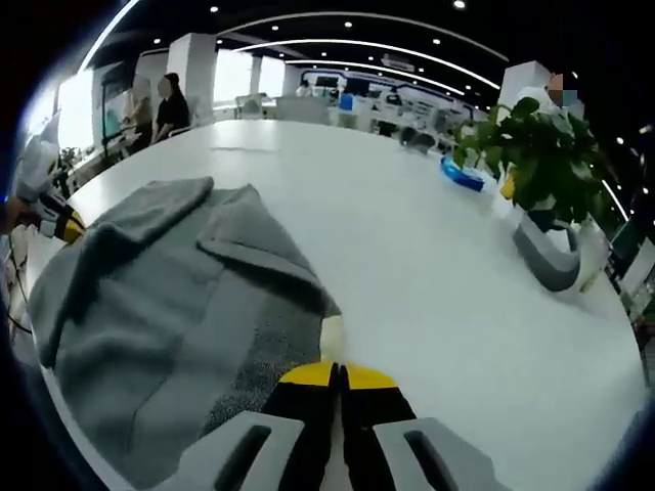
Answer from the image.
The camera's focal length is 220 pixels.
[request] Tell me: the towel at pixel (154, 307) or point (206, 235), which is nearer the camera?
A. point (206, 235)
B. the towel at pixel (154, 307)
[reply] B. the towel at pixel (154, 307)
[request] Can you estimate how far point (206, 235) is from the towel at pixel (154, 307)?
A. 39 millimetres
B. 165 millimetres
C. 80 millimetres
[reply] C. 80 millimetres
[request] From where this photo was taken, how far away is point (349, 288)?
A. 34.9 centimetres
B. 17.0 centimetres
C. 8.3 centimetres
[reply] B. 17.0 centimetres
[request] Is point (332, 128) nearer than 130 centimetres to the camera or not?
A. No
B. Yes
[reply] B. Yes
